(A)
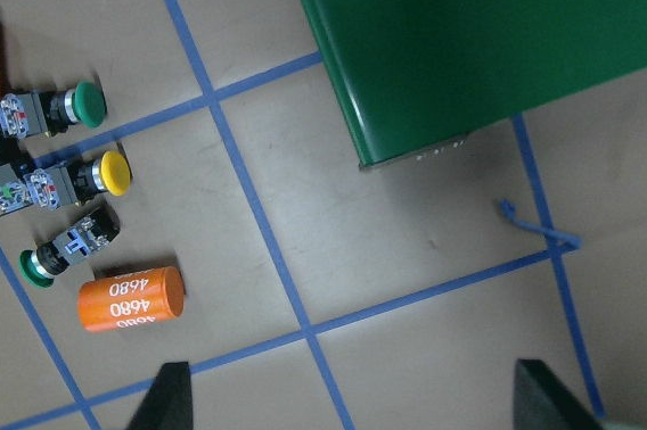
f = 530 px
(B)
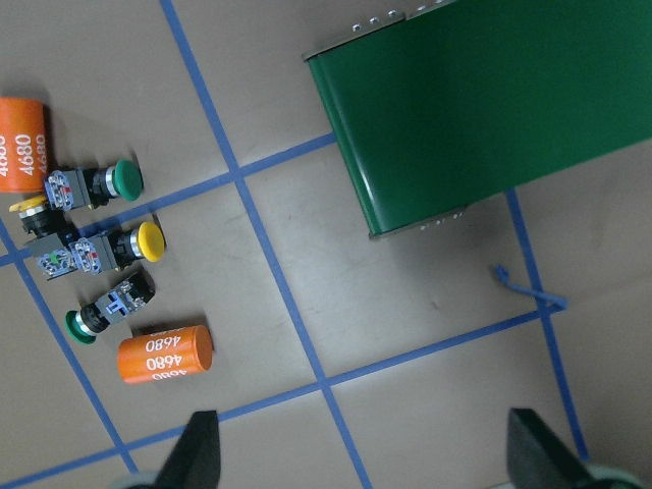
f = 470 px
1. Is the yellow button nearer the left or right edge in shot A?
Left
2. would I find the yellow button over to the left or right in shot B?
Left
